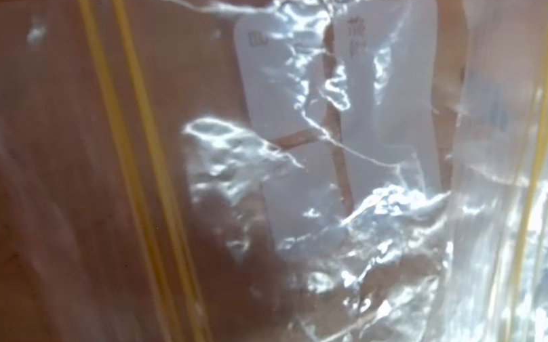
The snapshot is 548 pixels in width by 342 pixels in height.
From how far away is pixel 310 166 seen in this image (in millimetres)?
111

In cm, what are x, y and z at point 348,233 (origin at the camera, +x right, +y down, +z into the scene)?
(2.0, 1.5, 11.6)

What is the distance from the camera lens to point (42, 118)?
9.8 cm

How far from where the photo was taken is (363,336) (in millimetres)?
122

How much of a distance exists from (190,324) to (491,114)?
0.095 meters

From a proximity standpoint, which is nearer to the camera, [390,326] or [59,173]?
[59,173]

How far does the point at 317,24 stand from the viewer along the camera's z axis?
0.108m

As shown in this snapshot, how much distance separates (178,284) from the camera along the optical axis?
0.352 ft

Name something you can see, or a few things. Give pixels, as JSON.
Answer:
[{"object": "clear resealable bag", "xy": [355, 196]}]

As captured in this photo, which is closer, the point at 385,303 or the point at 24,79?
the point at 24,79

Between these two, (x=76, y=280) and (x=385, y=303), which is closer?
(x=76, y=280)

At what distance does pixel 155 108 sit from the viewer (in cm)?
10.2

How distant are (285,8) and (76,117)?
47 mm

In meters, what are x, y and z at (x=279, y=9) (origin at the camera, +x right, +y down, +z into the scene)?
(0.002, -0.034, 0.106)

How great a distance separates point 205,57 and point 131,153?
2.4cm

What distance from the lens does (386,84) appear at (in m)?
0.114

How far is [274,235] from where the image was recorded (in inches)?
4.38

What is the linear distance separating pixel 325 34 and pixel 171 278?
6.2 cm
